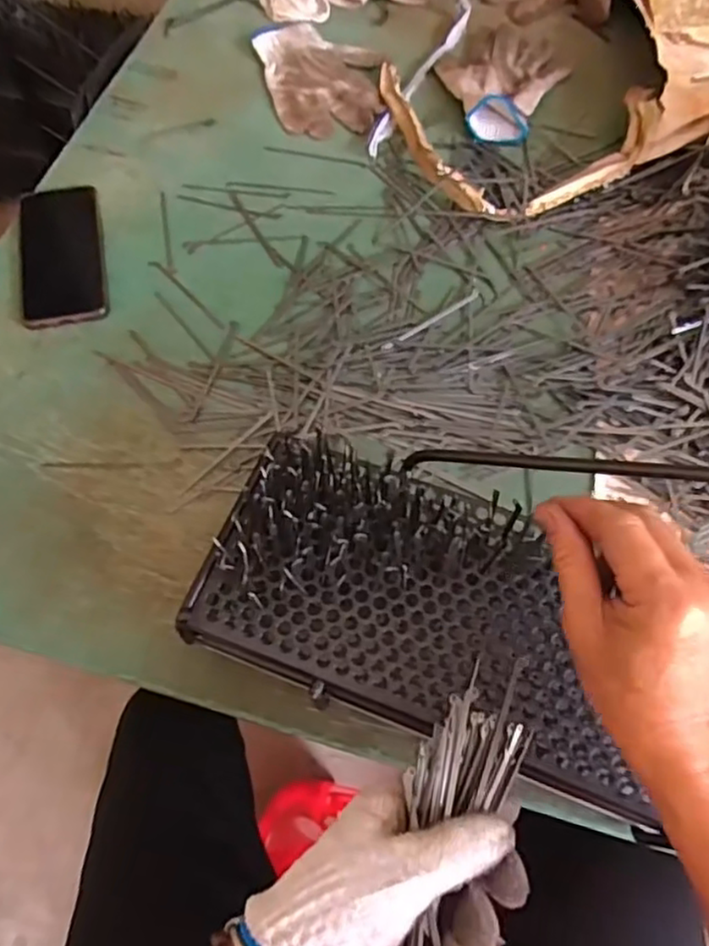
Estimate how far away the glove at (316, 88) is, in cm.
74.2
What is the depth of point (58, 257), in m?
0.619
